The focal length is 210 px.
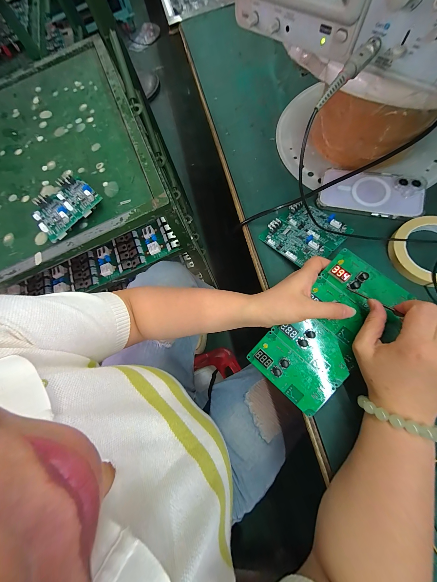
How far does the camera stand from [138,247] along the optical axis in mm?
436

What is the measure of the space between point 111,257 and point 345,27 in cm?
44.8

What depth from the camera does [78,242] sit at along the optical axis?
0.320 meters

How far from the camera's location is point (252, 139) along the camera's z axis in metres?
0.425

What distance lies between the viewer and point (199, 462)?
22.2 cm

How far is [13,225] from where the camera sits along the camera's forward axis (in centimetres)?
36.4

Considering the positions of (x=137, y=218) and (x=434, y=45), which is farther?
(x=137, y=218)

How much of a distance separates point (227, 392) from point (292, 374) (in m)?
0.251

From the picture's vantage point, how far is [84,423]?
17.6 cm

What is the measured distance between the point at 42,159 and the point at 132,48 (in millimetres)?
2164

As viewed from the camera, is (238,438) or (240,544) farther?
(240,544)

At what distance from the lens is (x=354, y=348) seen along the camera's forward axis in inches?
9.58

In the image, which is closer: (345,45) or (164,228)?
(345,45)

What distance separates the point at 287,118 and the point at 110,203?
1.233 ft

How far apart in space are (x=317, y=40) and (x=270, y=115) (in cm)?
24.5

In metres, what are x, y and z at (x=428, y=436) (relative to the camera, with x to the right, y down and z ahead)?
(0.195, 0.135, 0.199)

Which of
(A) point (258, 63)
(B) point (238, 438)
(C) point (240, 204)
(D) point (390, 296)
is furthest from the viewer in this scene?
(A) point (258, 63)

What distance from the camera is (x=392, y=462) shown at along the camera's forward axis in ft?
0.689

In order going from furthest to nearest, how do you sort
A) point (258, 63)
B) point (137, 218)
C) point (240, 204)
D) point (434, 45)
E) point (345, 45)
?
point (258, 63), point (240, 204), point (137, 218), point (345, 45), point (434, 45)

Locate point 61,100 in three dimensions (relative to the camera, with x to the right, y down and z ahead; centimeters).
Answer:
(-33.6, -40.9, 46.0)

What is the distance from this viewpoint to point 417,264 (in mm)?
302

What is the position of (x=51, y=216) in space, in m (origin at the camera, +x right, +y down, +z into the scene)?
(-0.271, -0.121, 0.347)

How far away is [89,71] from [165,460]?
0.736 m
